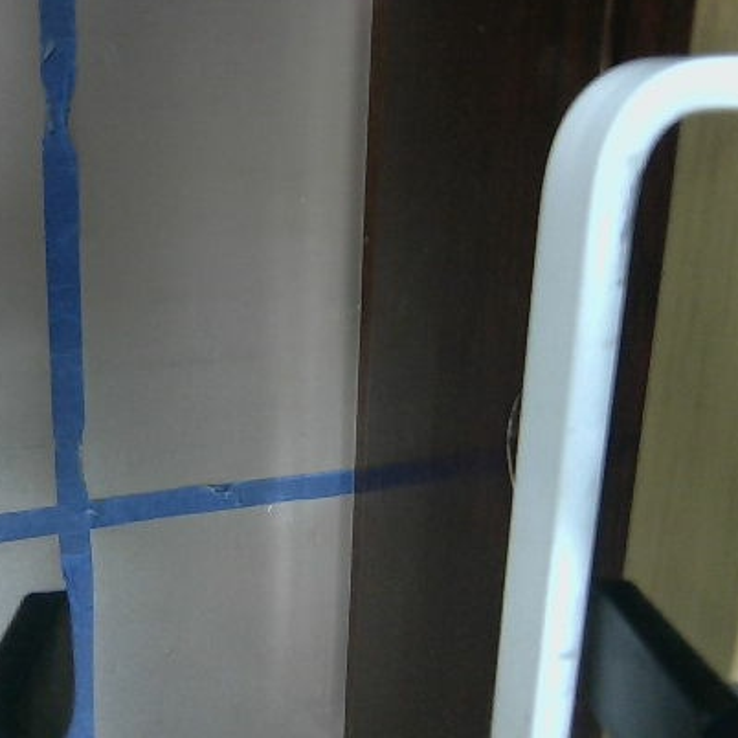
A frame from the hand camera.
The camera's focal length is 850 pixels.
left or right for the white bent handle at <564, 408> Right.
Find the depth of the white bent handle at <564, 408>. 13 centimetres.
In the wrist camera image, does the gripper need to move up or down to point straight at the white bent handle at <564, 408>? Up.
